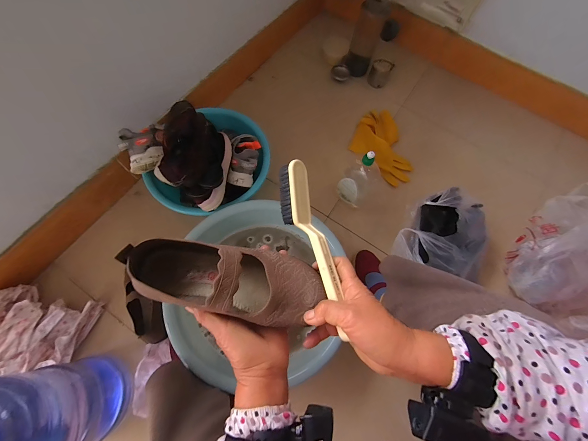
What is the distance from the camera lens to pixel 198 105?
0.909m

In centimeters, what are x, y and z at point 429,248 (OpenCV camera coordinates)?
(37.5, 7.8, 69.0)

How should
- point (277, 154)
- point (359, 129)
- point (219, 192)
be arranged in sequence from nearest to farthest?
1. point (219, 192)
2. point (359, 129)
3. point (277, 154)

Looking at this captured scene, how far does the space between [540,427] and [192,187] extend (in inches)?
26.61

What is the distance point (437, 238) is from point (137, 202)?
94.9 centimetres

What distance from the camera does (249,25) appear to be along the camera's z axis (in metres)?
1.030

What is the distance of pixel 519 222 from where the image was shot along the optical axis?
1012 mm

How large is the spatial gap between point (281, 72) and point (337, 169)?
52.9 cm

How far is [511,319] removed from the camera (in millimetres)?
279

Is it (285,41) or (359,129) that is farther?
(285,41)

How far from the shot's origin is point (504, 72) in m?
1.171

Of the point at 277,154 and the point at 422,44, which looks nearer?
the point at 277,154

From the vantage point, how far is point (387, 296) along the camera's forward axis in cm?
61.0

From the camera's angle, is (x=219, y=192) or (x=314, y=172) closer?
(x=219, y=192)

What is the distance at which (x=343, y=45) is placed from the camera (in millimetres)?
1108

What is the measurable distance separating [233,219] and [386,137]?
0.708 m

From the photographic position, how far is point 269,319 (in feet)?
0.918

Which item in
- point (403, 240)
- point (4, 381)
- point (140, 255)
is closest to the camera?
point (140, 255)

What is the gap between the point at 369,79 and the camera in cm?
113.3

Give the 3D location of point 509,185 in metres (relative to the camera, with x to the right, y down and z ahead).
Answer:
(0.918, -0.148, 1.062)

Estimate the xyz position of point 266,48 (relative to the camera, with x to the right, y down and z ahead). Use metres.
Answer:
(-0.124, -0.776, 1.122)

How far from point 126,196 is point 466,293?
944 millimetres

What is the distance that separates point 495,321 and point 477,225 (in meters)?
0.572
